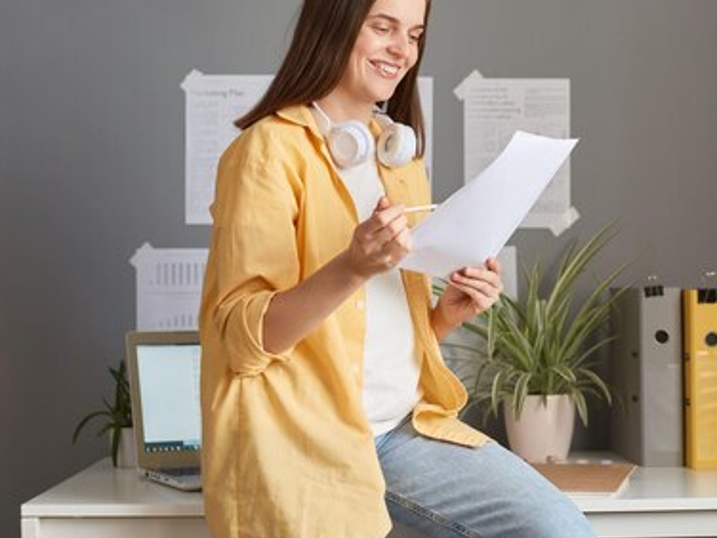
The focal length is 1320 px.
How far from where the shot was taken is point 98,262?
2643mm

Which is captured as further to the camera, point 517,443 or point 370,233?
point 517,443

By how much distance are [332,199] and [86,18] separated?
1016mm

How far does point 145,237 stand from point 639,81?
1041 millimetres

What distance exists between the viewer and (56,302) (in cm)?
265

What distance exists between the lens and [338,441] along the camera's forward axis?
68.6 inches

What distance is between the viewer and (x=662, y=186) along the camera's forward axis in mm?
2650

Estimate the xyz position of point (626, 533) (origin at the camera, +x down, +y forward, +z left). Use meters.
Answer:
(0.41, 2.06, -0.42)

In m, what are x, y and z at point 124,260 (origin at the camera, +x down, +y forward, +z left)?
(-0.02, 2.64, 0.46)

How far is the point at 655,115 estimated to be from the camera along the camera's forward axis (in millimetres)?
2647

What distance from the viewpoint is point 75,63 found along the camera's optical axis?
2.65 meters

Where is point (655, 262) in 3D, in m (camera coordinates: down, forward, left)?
(-0.01, 2.65, -0.60)

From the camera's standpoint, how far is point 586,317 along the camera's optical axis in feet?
8.36

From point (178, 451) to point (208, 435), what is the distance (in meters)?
0.57

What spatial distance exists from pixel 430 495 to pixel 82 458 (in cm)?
102

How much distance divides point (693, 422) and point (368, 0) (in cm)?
99

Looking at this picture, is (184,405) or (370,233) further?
(184,405)

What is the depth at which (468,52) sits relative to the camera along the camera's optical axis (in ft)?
8.66

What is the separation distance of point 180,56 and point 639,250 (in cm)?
100

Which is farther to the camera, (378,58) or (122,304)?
(122,304)

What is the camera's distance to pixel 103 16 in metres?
2.64
